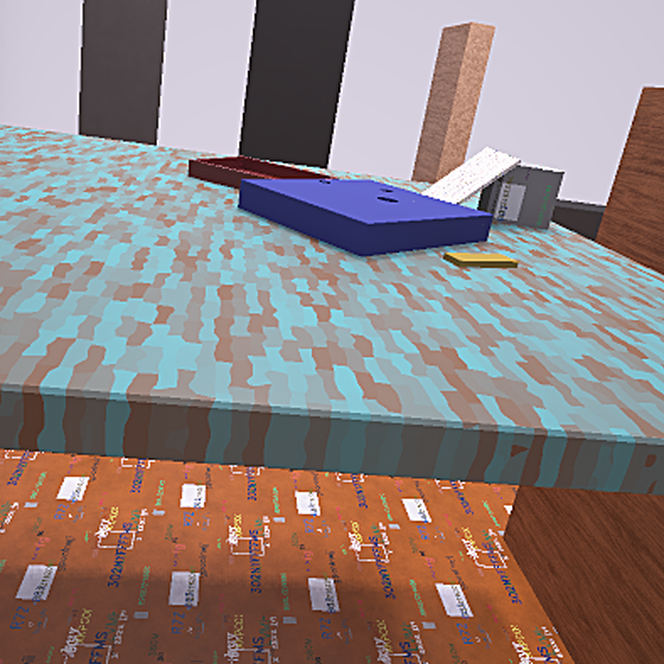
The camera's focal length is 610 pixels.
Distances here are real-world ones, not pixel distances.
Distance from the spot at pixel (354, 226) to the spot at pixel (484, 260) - 11.9 cm
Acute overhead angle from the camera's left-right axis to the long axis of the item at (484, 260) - 28 deg
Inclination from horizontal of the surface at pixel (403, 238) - 90 deg
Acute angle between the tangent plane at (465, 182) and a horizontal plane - 45 deg
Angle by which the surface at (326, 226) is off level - 90 deg
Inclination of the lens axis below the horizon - 22 deg
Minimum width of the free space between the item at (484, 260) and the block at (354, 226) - 2.7 cm
